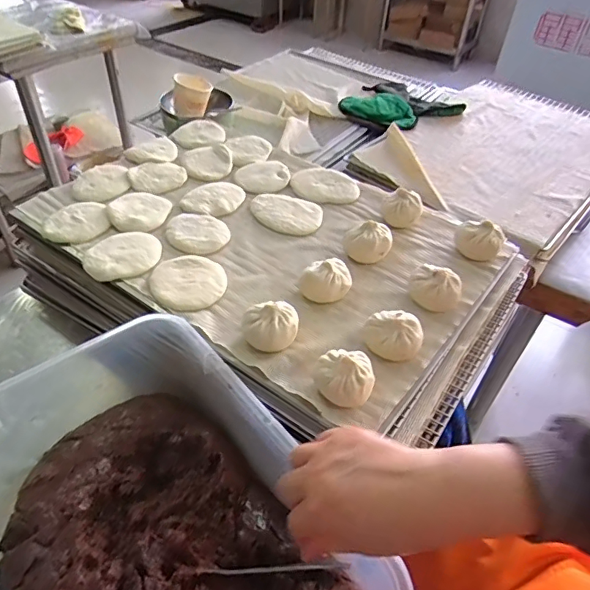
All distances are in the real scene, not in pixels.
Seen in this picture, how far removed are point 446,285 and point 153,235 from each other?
39.1 centimetres

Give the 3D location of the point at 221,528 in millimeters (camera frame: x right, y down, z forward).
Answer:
(-68, 217, 452)

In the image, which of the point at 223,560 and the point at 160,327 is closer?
the point at 223,560

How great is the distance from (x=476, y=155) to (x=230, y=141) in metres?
0.48

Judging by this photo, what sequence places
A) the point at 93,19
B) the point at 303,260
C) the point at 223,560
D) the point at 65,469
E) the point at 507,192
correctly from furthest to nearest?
1. the point at 93,19
2. the point at 507,192
3. the point at 303,260
4. the point at 65,469
5. the point at 223,560

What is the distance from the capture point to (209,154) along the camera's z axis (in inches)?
32.03

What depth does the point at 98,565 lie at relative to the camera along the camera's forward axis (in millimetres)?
418

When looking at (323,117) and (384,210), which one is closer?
(384,210)

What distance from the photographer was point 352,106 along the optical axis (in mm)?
1108

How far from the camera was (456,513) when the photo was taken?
314 mm

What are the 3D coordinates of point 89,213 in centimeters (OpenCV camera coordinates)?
(-28.9, -11.5, 68.2)

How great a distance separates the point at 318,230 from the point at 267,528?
39.7 centimetres

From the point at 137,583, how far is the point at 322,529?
17.8cm

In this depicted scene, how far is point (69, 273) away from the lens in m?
0.65

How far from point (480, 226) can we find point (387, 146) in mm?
372

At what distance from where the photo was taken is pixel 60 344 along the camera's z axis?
66.6 cm

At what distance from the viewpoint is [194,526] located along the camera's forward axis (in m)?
0.45

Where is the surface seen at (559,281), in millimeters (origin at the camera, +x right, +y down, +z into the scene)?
(432, -22, 796)

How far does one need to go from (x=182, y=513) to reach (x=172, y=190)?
1.567ft

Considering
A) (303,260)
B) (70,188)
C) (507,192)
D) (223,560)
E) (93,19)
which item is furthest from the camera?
(93,19)

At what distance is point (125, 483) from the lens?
47.7cm

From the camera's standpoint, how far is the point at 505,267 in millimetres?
647

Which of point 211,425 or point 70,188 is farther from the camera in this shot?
point 70,188
